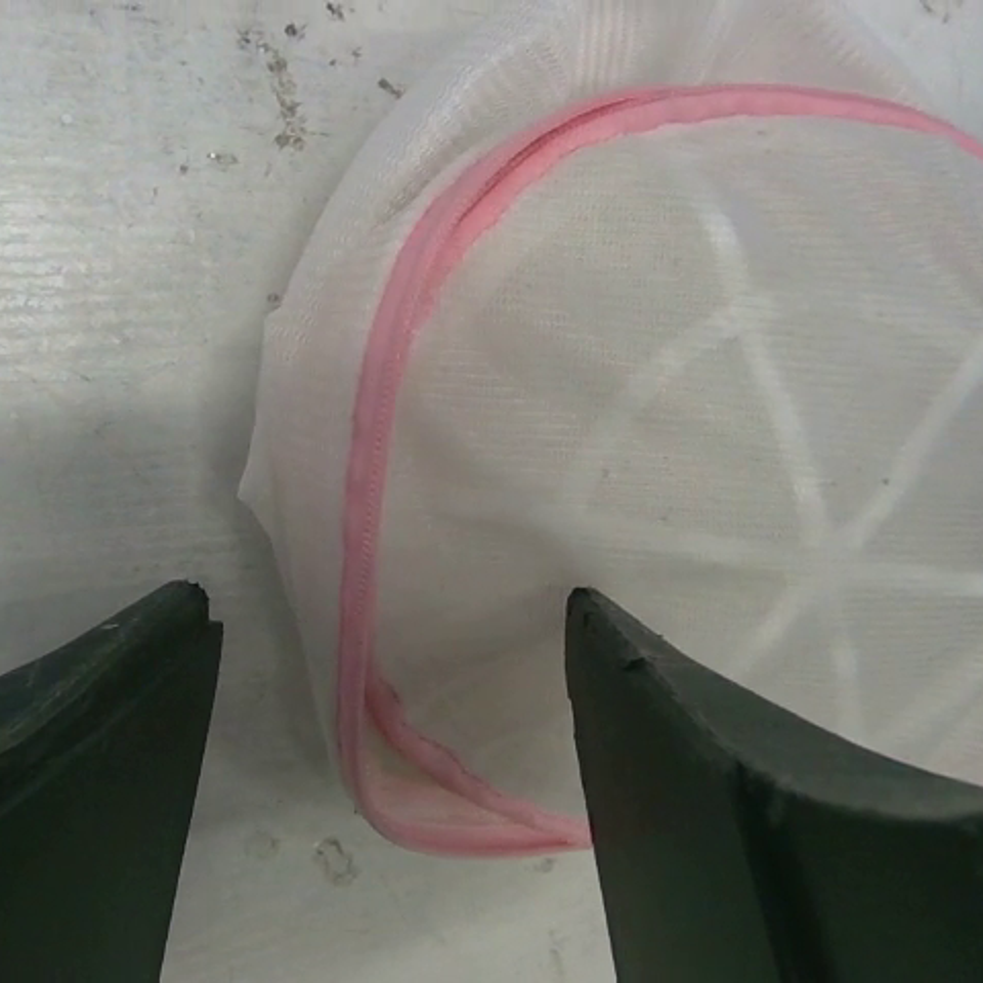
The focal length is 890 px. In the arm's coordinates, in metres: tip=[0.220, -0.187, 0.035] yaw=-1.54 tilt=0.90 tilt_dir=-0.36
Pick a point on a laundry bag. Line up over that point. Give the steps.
Laundry bag: at (693, 367)
Going straight down, the gripper lands at: (384, 603)
Error right in the picture ≈ 0.043 m
Error up in the picture ≈ 0.040 m
Picture right, in the arm's axes = (cos(yaw), sin(yaw)) = (cos(-1.54), sin(-1.54)) = (0.031, -1.000)
Picture up, in the arm's axes = (-sin(yaw), cos(yaw)) = (1.000, 0.031)
Move = error right × picture right + error up × picture up = 0.043 × (0.031, -1.000) + 0.040 × (1.000, 0.031) = (0.041, -0.042) m
Goal = tip + move = (0.220, -0.187) + (0.041, -0.042) = (0.261, -0.229) m
Distance to move = √(0.041² + (-0.042)²) = 0.059 m
Lined up before moving (within 0.02 m)? 0.059 ≥ 0.02, so no
